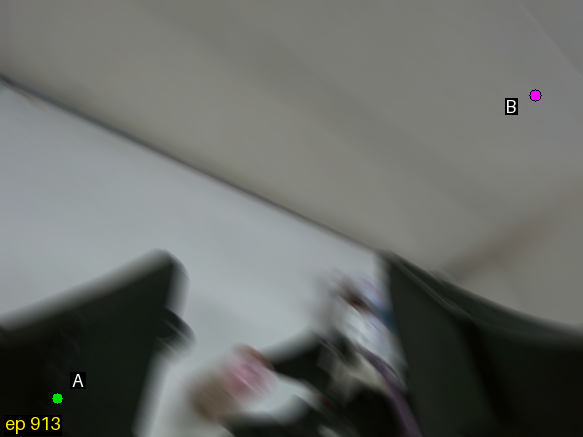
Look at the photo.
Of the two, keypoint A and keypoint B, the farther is keypoint B.
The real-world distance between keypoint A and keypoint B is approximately 83.1 centimetres.
